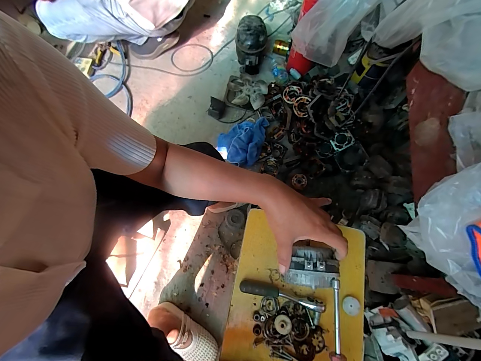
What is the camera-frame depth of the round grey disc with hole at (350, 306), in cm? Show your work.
Edge pixels: (351, 296), (351, 316)
Physical span across the line of sight ≈ 3.5 cm
Apparent span = 316 - 296 = 20 px
Focal length ≈ 210 px
Depth = focal length * physical span / apparent span = 210 * 3.5 / 20 = 36.8 cm
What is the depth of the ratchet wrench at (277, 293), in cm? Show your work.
Edge pixels: (240, 283), (325, 306)
Physical span across the line of sight ≈ 15.9 cm
Apparent span = sqrt((325 - 240)^2 + (306 - 283)^2) = 88 px
Depth = focal length * physical span / apparent span = 210 * 15.9 / 88 = 37.9 cm
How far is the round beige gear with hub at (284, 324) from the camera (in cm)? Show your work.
Edge pixels: (282, 314), (282, 334)
Physical span across the line of sight ≈ 3.4 cm
Apparent span = 334 - 314 = 20 px
Depth = focal length * physical span / apparent span = 210 * 3.4 / 20 = 35.7 cm
